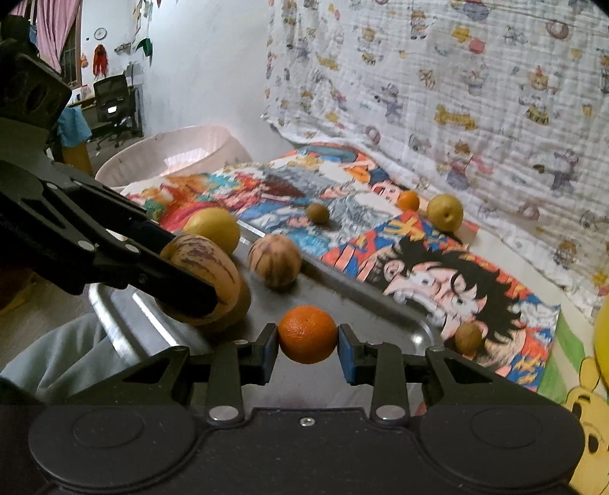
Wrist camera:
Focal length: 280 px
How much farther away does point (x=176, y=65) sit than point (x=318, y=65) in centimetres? 76.9 cm behind.
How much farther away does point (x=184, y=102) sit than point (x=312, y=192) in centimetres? 89.8 cm behind.
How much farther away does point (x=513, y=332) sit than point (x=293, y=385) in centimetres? 4.0 cm behind.
